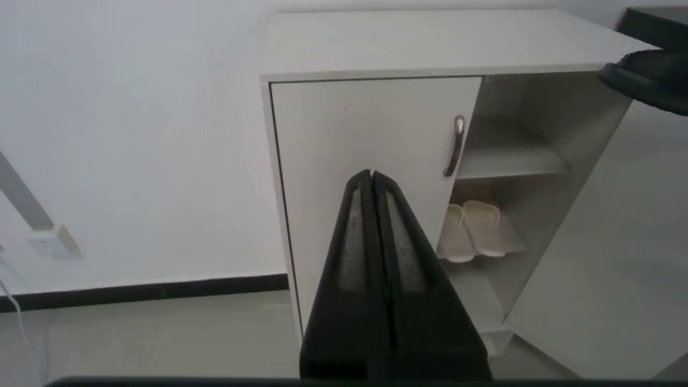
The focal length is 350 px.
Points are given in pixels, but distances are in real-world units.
Input: Next, the distance between the point at (632, 54) and the point at (416, 155).
Output: around 27.3 cm
Input: Out of the point at (225, 227) and the point at (92, 91), which is closer in?
Output: the point at (92, 91)
Input: Need to know the nearer one: the point at (488, 140) or the point at (416, 155).
Output: the point at (416, 155)
